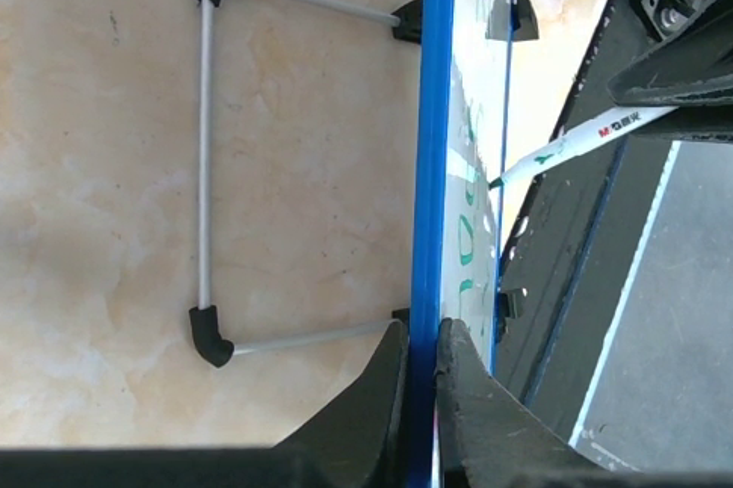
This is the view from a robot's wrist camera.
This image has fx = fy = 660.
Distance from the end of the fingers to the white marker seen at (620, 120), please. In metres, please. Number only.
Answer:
0.125
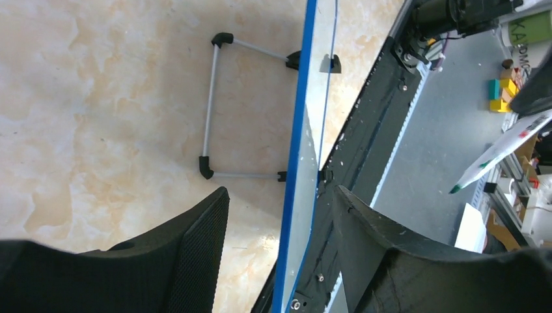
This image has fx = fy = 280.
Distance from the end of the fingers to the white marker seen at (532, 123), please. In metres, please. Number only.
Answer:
0.138
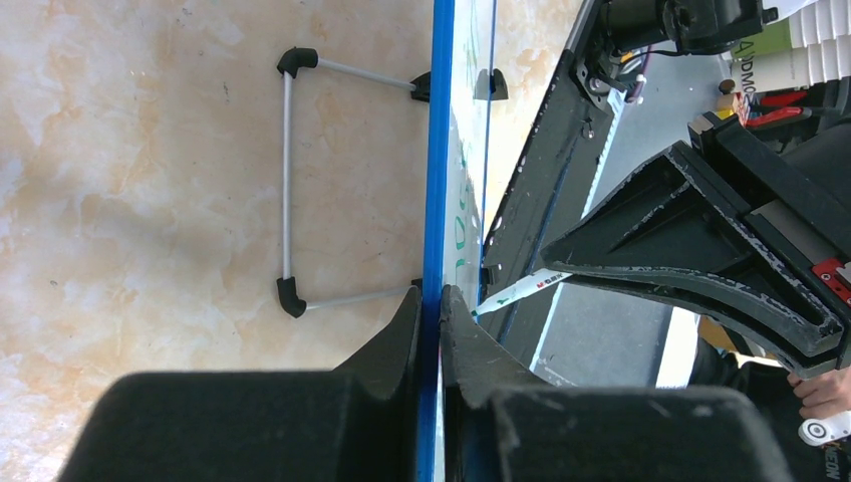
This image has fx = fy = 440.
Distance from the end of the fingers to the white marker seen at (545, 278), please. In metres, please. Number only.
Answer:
0.105
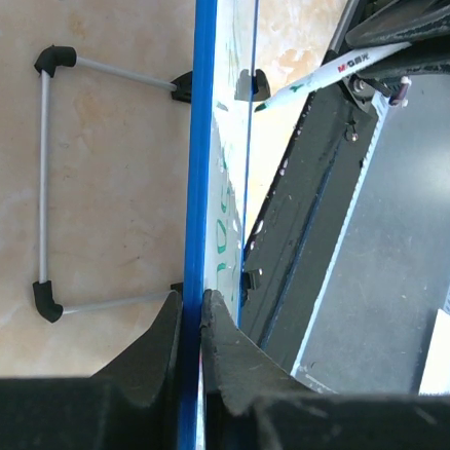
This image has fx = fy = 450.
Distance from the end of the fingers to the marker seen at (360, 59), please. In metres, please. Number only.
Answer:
0.151
